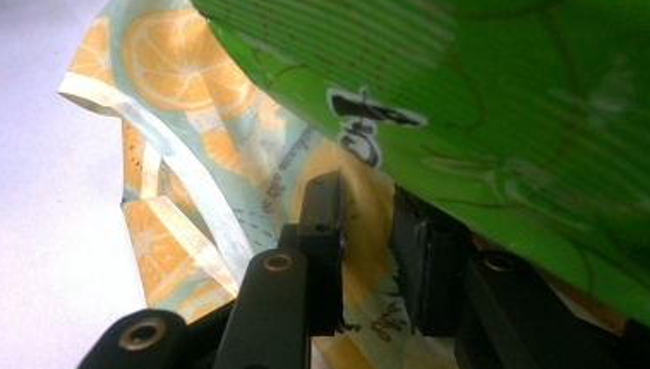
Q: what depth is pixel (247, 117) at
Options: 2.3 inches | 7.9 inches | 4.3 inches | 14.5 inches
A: 4.3 inches
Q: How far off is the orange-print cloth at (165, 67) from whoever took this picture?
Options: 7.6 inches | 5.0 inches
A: 5.0 inches
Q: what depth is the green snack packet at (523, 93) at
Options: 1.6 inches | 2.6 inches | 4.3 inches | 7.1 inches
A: 1.6 inches
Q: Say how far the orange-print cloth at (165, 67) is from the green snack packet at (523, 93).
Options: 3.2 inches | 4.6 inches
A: 4.6 inches
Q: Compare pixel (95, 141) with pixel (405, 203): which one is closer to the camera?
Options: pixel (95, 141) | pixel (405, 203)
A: pixel (405, 203)
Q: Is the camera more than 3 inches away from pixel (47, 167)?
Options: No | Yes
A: Yes
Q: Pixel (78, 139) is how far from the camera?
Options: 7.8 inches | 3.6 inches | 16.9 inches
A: 7.8 inches
